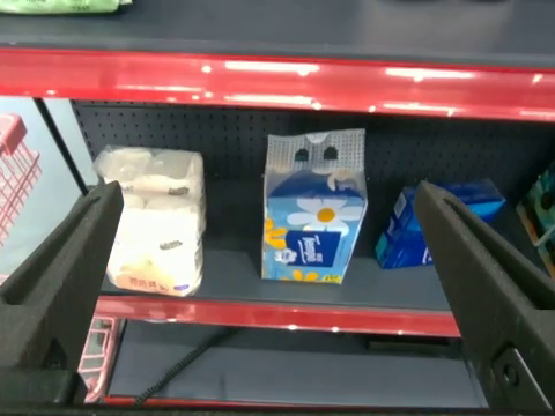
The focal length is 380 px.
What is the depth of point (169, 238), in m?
0.535
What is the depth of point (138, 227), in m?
0.534
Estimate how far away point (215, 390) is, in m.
0.910
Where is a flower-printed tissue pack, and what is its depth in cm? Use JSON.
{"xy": [313, 173], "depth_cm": 51.8}
